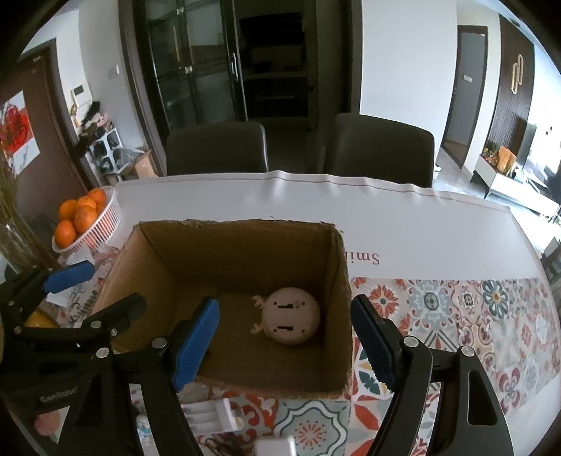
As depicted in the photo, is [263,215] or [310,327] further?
[263,215]

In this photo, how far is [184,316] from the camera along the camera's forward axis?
290 mm

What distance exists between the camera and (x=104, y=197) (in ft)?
1.536

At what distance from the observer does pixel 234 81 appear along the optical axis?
1.077 m

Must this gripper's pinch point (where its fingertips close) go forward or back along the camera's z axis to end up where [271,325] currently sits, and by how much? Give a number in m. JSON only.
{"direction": "forward", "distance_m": 0.109}

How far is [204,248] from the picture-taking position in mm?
233

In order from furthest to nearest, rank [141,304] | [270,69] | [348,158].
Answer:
[270,69] > [348,158] > [141,304]

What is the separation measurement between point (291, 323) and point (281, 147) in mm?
2297

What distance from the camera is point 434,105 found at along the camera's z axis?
874 mm

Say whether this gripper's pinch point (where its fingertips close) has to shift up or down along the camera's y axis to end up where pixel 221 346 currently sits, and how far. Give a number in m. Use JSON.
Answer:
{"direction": "down", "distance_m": 0.105}

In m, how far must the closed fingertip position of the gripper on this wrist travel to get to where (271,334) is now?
0.131

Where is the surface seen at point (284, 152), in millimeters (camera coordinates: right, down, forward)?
(5, -945, 2155)

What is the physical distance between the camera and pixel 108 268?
0.297m

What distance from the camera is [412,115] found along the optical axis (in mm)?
979

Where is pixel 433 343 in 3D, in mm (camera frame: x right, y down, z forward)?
(223, 152, 237)

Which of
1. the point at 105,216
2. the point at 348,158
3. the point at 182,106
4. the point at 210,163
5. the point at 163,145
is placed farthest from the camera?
the point at 163,145

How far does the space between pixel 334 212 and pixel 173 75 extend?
1.552 meters

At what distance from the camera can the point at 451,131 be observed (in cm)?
229.6

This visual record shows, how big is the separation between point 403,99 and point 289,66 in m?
2.059

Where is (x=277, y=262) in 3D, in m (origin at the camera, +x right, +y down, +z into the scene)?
(-0.007, 0.024, 0.242)

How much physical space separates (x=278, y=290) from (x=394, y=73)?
1.295m

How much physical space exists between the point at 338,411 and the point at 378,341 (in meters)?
0.213

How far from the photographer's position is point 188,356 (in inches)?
2.74

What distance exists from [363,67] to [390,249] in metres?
1.094

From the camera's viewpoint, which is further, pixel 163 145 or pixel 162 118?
pixel 163 145

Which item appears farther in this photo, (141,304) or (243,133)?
(243,133)

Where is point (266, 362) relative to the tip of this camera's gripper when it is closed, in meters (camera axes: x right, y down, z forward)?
(-0.023, 0.118, 0.117)
